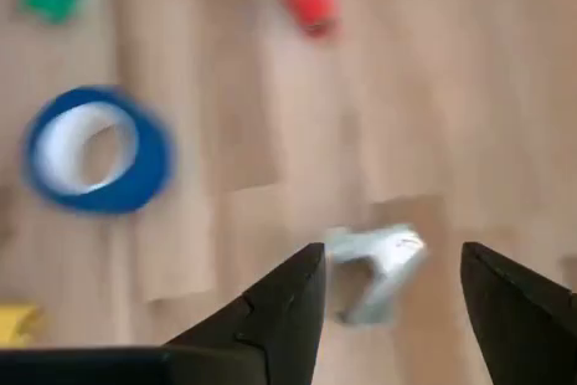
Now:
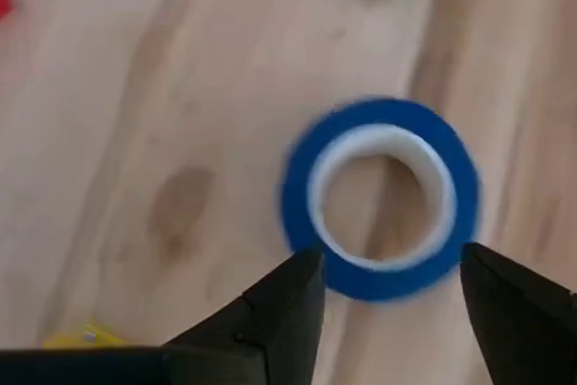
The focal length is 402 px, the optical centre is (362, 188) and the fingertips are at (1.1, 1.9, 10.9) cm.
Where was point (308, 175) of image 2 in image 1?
[35, 156]
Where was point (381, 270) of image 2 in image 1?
[104, 185]
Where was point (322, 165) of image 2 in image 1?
[48, 146]
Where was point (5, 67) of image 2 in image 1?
out of view
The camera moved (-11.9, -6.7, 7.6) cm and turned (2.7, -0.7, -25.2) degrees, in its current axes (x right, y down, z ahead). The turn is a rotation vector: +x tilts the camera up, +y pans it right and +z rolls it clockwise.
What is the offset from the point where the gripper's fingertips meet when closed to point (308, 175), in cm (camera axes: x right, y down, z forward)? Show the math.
Same point in image 1: (35, 156)
Lens distortion: small
With the camera's turn undone = (35, 156) rotated by (-2.7, 0.7, 25.2) degrees = (86, 42)
Shift in x = 86 − 308 = -222 px
Pixels from centre = 86 − 362 = -276 px
Depth = (focal length × move right − pixels from centre × move ahead) ÷ shift = (402 × (-11.9) − (-276) × 7.6) ÷ (-222) = (-4783.8 − (-2097.6)) ÷ (-222) = -2686.2 ÷ (-222) = 12.1 cm
Right of the camera = (x − centre x) × depth ÷ focal length = (308 − 362) × 12.1 ÷ 402 = -1.6 cm
Down from the camera = (y − centre y) × depth ÷ focal length = (175 − 188) × 12.1 ÷ 402 = -0.4 cm
From the fingertips = (right, down, depth) − fingertips = (-1.6, -0.4, 12.1) − (1.1, 1.9, 10.9) = (-2.7, -2.3, 1.2) cm
If I closed now, would that point be between the fingertips? no
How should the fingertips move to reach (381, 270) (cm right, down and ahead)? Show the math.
Same point in image 1: (104, 185)
Lens distortion: small
With the camera's turn undone = (104, 185) rotated by (-2.7, 0.7, 25.2) degrees = (134, 96)
Shift in x = 134 − 381 = -247 px
Pixels from centre = 134 − 362 = -228 px
Depth = (focal length × move right − pixels from centre × move ahead) ÷ shift = (402 × (-11.9) − (-228) × 7.6) ÷ (-247) = (-4783.8 − (-1732.8)) ÷ (-247) = -3051 ÷ (-247) = 12.4 cm
Right of the camera = (x − centre x) × depth ÷ focal length = (381 − 362) × 12.4 ÷ 402 = 0.6 cm
Down from the camera = (y − centre y) × depth ÷ focal length = (270 − 188) × 12.4 ÷ 402 = 2.5 cm
From the fingertips = (right, down, depth) − fingertips = (0.6, 2.5, 12.4) − (1.1, 1.9, 10.9) = (-0.5, 0.6, 1.5) cm
If I closed now, would that point be between the fingertips? maybe
